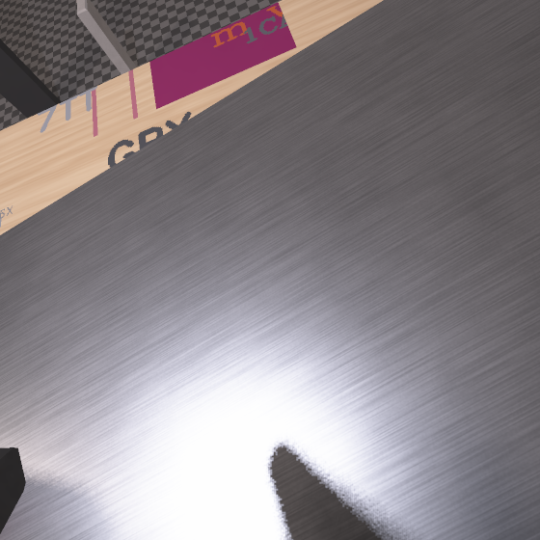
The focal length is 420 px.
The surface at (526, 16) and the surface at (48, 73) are 172.5 centimetres apart.
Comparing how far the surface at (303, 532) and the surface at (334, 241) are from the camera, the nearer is the surface at (303, 532).
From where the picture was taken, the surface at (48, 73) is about 152.6 centimetres away.
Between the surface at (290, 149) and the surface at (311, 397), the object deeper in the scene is the surface at (290, 149).
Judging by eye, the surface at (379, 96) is 19.5 centimetres from the camera.
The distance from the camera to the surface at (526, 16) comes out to 18.8 centimetres.
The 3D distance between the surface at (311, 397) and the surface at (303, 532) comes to 4.1 centimetres.
